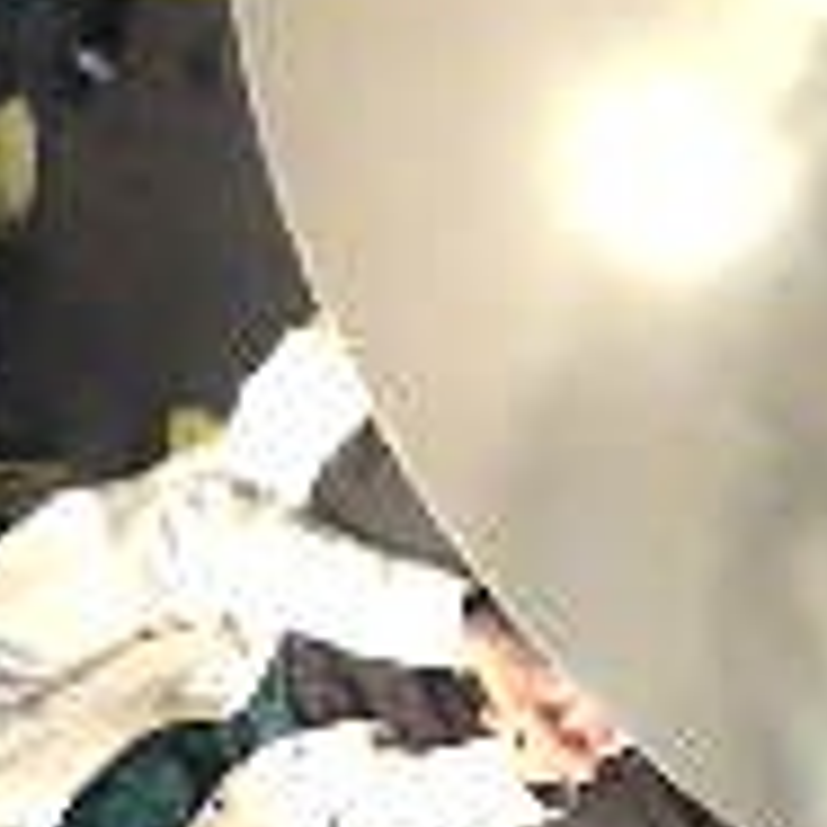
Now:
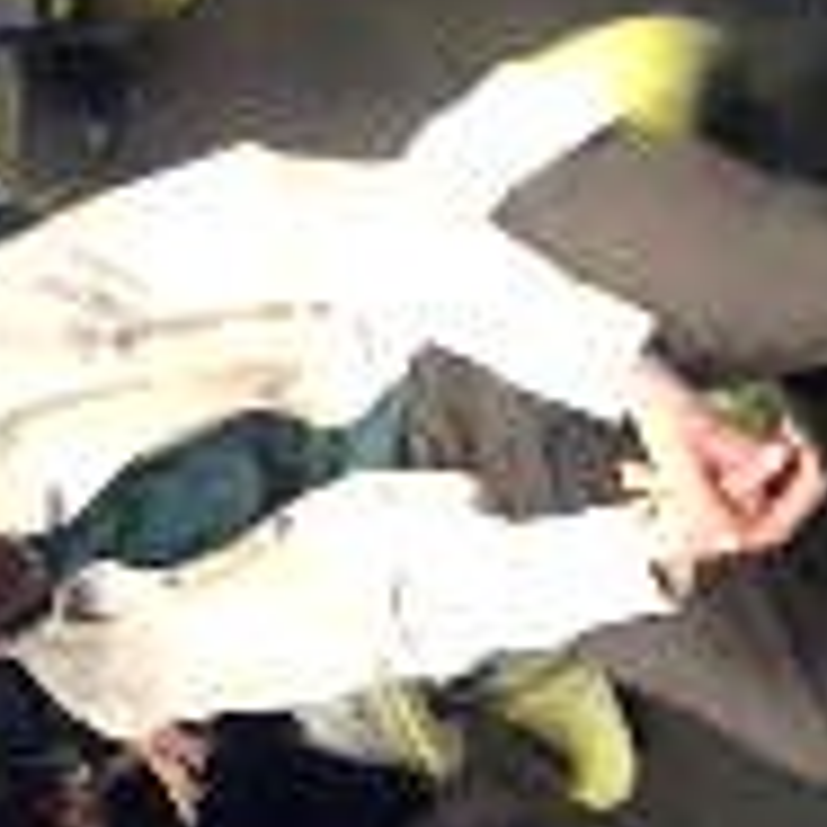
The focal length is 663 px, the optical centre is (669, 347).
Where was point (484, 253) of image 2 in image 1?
[305, 550]
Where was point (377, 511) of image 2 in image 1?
[298, 769]
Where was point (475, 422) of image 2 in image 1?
[354, 677]
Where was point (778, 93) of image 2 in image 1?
hidden
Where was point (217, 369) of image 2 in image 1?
[115, 702]
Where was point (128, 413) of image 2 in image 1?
[57, 758]
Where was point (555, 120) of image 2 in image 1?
[337, 401]
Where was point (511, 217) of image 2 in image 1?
[324, 502]
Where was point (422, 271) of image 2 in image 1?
[258, 575]
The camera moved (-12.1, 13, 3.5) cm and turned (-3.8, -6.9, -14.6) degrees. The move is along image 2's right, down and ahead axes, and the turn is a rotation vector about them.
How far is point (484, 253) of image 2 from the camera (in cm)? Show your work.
In image 1: (305, 550)
Lens distortion: too large to triangulate
Depth by eye ≈ 47.9 cm
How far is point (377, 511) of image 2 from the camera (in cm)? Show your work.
In image 1: (298, 769)
Lens distortion: too large to triangulate
Depth by eye ≈ 53.5 cm
